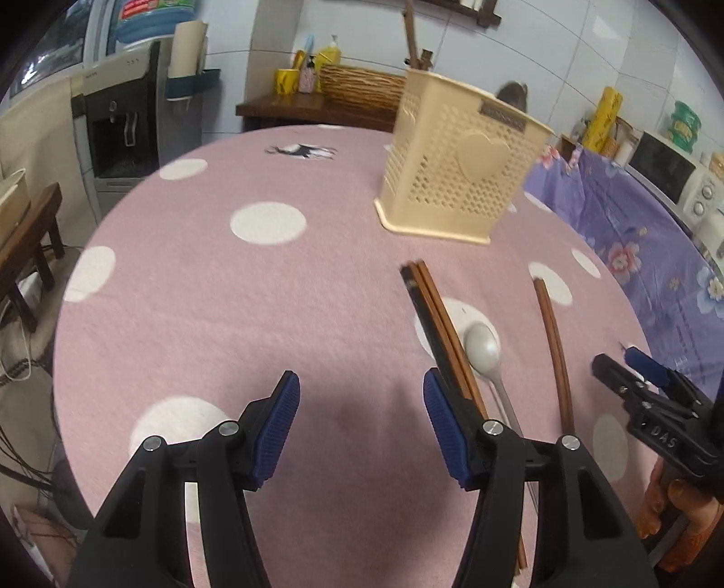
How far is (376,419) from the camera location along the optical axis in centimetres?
14.3

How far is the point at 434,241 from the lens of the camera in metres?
0.270

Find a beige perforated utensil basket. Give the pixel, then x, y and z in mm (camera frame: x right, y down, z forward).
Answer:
(457, 167), at (83, -120, 214)

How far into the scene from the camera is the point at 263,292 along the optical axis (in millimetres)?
183

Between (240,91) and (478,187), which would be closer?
(478,187)

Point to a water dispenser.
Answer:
(122, 112)

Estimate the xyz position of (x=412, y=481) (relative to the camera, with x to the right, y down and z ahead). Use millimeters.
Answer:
(26, 93, 122)

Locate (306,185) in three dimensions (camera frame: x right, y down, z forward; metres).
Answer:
(-0.066, -0.136, 0.296)

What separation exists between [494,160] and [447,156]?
0.157 feet

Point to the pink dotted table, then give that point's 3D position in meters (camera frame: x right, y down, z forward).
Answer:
(272,293), at (-0.063, -0.007, 0.184)

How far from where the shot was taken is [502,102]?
0.529 feet

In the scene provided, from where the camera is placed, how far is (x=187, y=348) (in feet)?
0.467

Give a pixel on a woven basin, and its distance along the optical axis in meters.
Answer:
(358,90), 0.614 meters

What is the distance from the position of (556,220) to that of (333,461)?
0.585 metres

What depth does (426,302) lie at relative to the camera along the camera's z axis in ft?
0.662

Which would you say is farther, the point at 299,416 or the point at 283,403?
the point at 299,416

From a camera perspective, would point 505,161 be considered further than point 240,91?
No

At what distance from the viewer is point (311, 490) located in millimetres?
111

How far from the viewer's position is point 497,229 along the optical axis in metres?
0.332

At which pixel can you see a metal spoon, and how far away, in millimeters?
(484,348), 175 millimeters

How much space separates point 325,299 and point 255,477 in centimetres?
14.0

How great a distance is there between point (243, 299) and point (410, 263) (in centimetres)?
13.4
